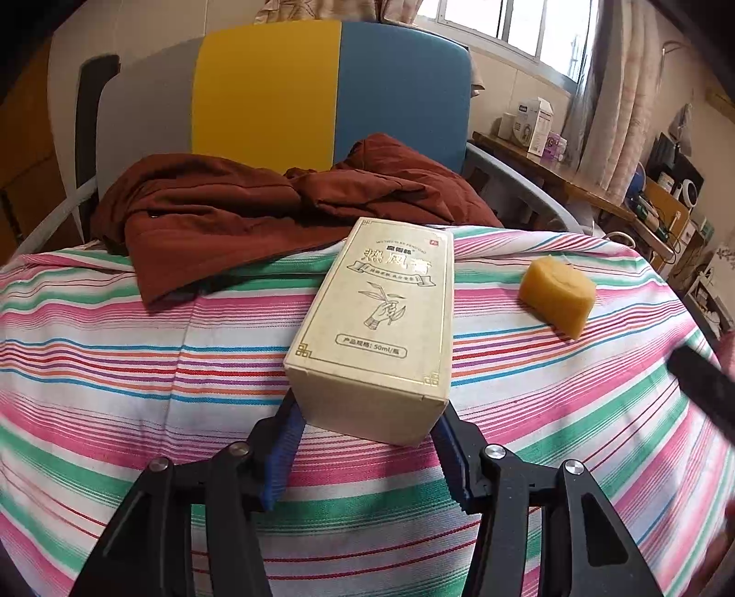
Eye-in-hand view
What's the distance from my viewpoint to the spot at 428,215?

Around 21.8 centimetres.

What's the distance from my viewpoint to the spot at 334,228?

Around 18.8 centimetres.

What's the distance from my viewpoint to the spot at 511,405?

Around 13.3 centimetres.

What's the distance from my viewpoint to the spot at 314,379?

Around 8.4 centimetres.

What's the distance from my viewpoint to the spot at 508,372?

Around 14.7 centimetres.

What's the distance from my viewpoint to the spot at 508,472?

Around 6.3 centimetres.

